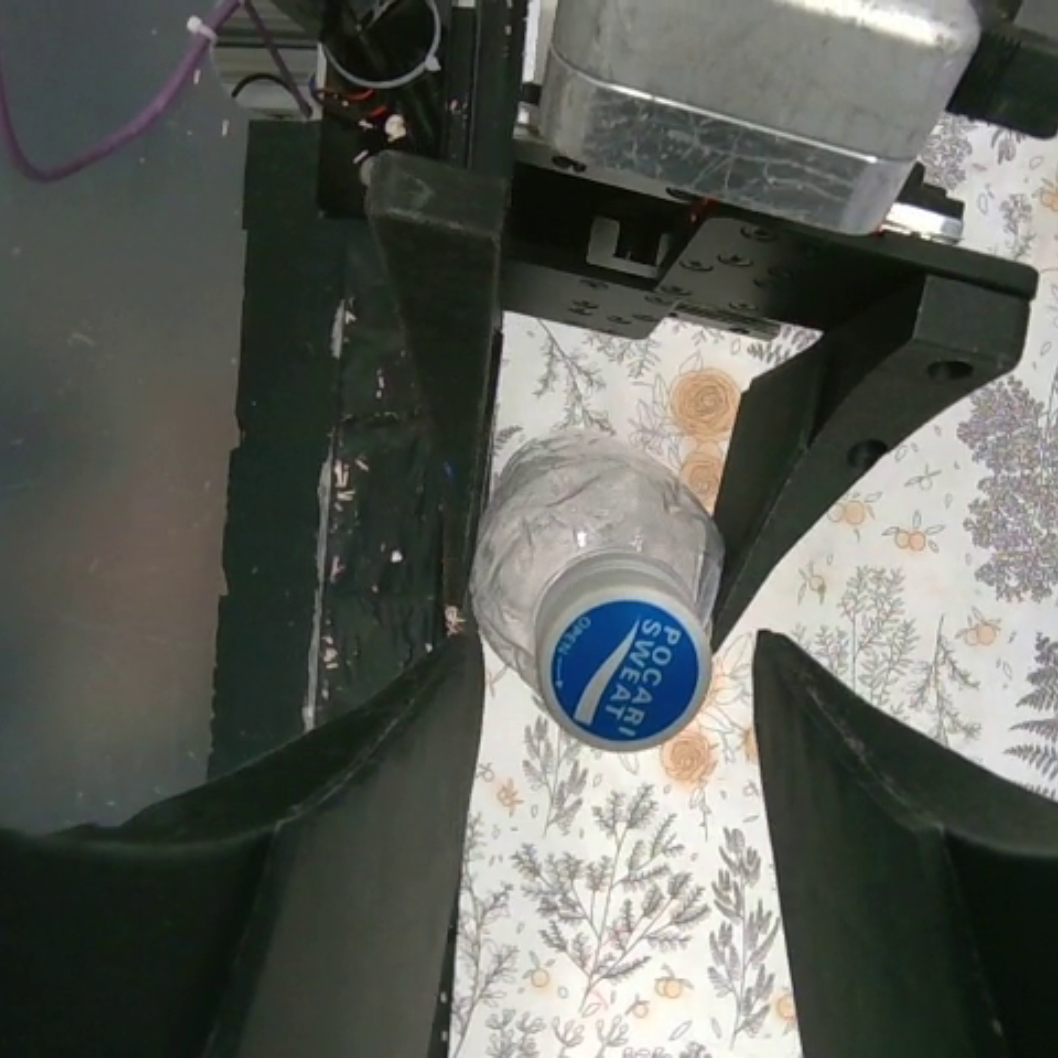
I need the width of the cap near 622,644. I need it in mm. 29 mm
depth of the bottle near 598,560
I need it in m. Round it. 0.16 m
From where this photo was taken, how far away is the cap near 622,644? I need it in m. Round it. 0.14 m
